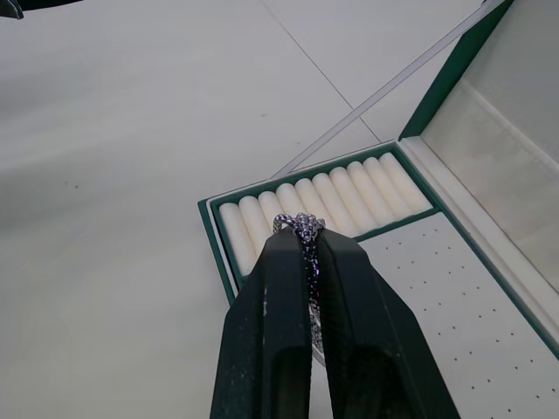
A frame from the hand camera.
Q: What depth would a depth sensor at the camera report for the point at (507, 385)? A rough figure will do. Say it as you would aloud.
A: one hundred seventy-five millimetres
Q: So how far away from us is the point at (317, 49) in this picture? A rough figure will do. Say it as you would aloud.
A: four hundred forty-one millimetres
Q: nearer the camera? the point at (423, 305) or the point at (121, 179)
A: the point at (423, 305)
